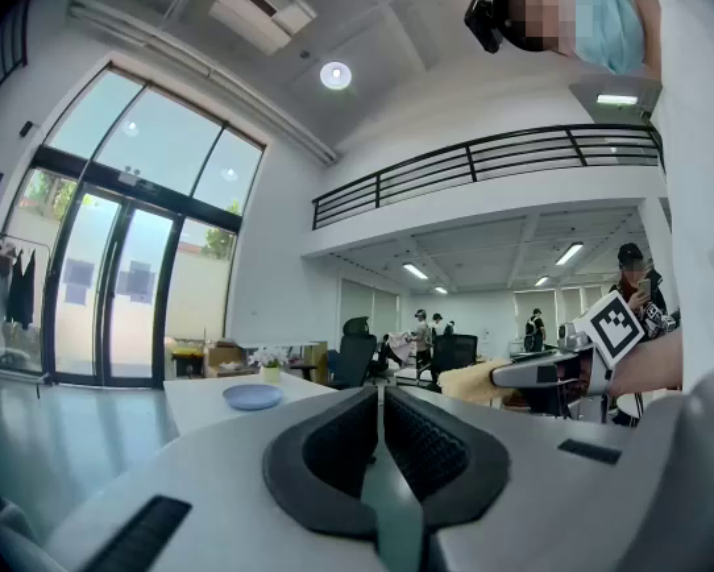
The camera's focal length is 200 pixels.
[request] Depth to the point at x=494, y=280, please.
1: 17.6 m
2: 5.1 m
3: 9.5 m
4: 32.6 m
[reply] 2
[request] Verify: the point at x=281, y=332 has smaller depth from the camera than the point at x=503, y=347.
1: Yes
2: No
[reply] 1
[request] I'd like to know which is nearer the camera: the point at x=560, y=274 or the point at x=464, y=394.
1: the point at x=464, y=394
2: the point at x=560, y=274
[reply] 1
[request] Give me the direct distance from the point at x=503, y=347 to the point at x=297, y=287.
1: 5.8 m
2: 14.8 m
3: 9.2 m
4: 3.6 m
[reply] 1
[request] depth from camera for the point at x=277, y=287
1: 1.8 m
2: 6.5 m
3: 3.4 m
[reply] 3
[request] Kindly provide the distance between the point at x=281, y=332 and the point at x=277, y=287.
1: 1.4 m
2: 0.4 m
3: 0.8 m
[reply] 3
